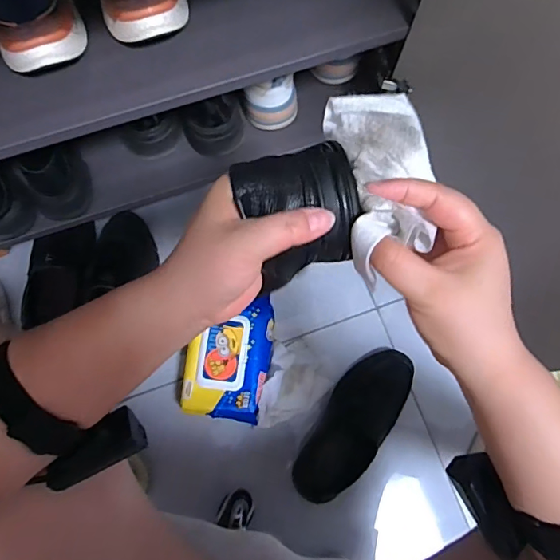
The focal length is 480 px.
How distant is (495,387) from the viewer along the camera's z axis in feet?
0.890

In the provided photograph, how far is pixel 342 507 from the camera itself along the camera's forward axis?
72.4 cm

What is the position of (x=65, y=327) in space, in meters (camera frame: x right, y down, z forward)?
(-0.130, 0.029, 0.288)

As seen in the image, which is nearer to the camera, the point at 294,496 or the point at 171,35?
the point at 171,35

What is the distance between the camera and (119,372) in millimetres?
306

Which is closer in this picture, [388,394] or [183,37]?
[183,37]

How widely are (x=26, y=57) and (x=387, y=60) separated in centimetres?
43.1

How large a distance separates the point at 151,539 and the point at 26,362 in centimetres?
26.3

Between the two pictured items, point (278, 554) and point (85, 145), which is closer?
point (278, 554)

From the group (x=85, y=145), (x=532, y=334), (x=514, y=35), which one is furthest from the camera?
(x=85, y=145)

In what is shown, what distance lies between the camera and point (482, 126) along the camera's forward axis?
1.926 ft

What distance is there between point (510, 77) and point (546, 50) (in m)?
0.041

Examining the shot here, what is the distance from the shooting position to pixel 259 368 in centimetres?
72.3

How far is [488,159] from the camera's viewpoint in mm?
596

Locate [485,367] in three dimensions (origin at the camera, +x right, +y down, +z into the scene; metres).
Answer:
(0.117, 0.050, 0.271)

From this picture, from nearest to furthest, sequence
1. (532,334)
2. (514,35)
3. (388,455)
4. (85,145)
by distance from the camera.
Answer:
(514,35) < (532,334) < (85,145) < (388,455)

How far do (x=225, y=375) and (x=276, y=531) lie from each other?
249 mm

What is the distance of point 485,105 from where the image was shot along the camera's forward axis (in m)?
0.574

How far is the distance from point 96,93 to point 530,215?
0.523 meters

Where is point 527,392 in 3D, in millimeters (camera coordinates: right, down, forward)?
(139, 63, 268)

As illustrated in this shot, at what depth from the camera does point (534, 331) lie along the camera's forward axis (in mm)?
580

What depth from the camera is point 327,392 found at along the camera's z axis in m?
0.781

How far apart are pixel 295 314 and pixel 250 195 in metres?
0.534
